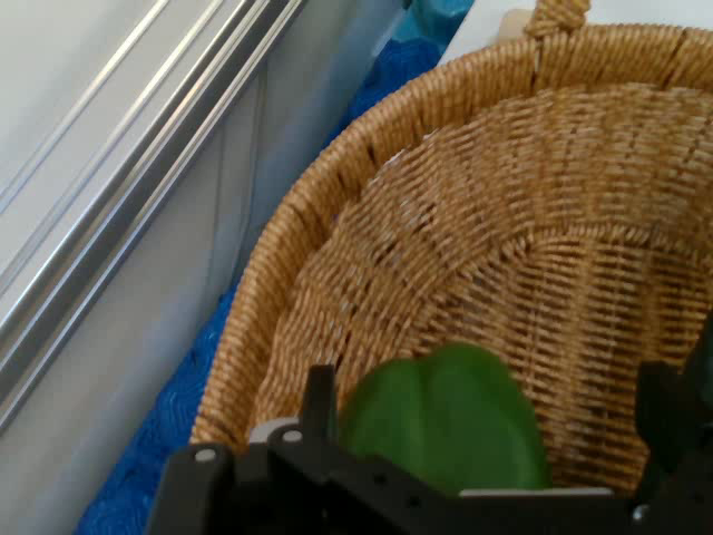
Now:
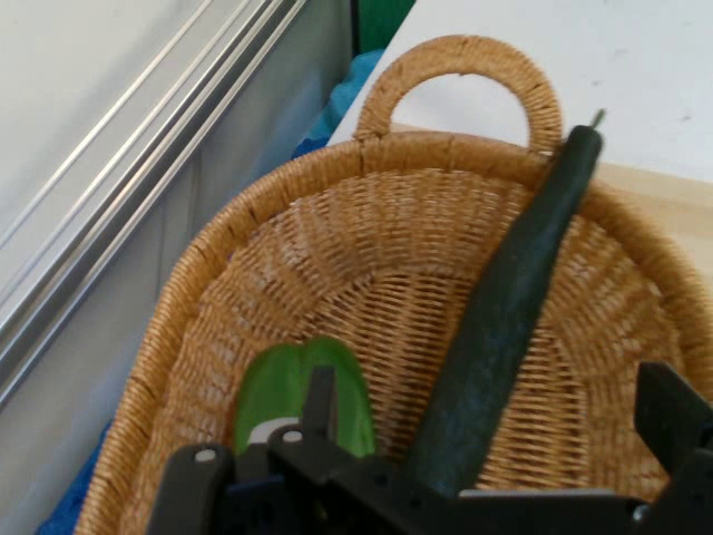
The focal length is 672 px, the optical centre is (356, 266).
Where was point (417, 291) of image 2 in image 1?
[596, 266]
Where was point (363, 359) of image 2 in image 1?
[521, 367]
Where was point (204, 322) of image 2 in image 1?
[300, 316]
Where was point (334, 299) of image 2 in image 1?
[475, 274]
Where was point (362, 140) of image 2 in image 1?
[541, 38]
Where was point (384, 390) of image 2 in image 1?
[554, 416]
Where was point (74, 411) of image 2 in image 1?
[124, 370]
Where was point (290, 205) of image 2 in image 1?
[423, 139]
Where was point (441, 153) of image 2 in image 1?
[662, 59]
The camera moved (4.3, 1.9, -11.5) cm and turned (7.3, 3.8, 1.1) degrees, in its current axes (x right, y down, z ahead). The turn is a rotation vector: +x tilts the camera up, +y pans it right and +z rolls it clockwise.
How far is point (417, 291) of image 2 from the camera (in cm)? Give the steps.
Match in image 1: (596, 266)
Lens distortion: small
Corrected for the turn = (596, 266) rotated by (-7.3, -3.8, -1.1) degrees = (549, 347)
Shift in x = 549 - 417 = 132 px
Pixels from centre = 549 - 356 = 193 px
Depth = (focal length * move right - pixels from centre * move ahead) / shift = (672 * 4.3 - 193 * (-11.5)) / 132 = (2889.6 - (-2219.5)) / 132 = 5109.1 / 132 = 38.7 cm
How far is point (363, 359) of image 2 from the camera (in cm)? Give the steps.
Match in image 1: (521, 367)
Lens distortion: small
Corrected for the turn = (521, 367) rotated by (-7.3, -3.8, -1.1) degrees = (481, 452)
Shift in x = 481 - 363 = 118 px
Pixels from centre = 481 - 356 = 125 px
Depth = (focal length * move right - pixels from centre * move ahead) / shift = (672 * 4.3 - 125 * (-11.5)) / 118 = (2889.6 - (-1437.5)) / 118 = 4327.1 / 118 = 36.7 cm
